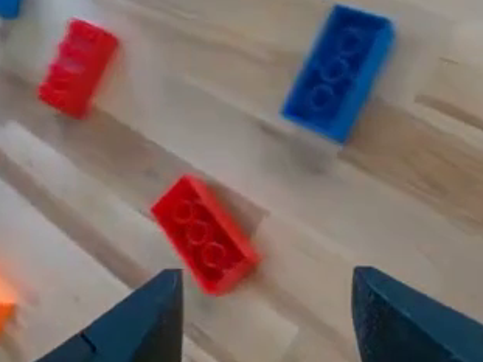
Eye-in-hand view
If the red block near [213, 247] and the blue block near [334, 83] swapped places, on which side of the blue block near [334, 83] would the red block near [213, 247] then be in the image, left or right?
=> right
If the blue block near [334, 83] tows the red block near [213, 247] behind it, which way is the pair heading in the image, left or right?
=> right
